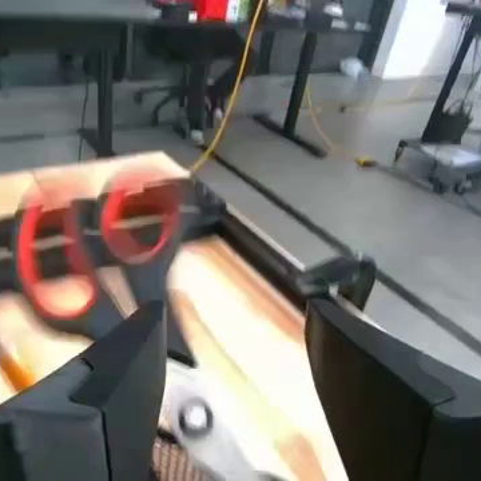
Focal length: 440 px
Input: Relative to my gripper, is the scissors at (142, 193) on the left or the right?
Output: left
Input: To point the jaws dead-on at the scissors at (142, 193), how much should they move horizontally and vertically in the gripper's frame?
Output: left 6.8 centimeters, down 4.6 centimeters
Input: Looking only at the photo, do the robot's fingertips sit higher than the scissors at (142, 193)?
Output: no
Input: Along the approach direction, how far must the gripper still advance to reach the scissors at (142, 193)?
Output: 31.4 centimeters
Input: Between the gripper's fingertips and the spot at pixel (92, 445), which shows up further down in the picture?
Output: the spot at pixel (92, 445)
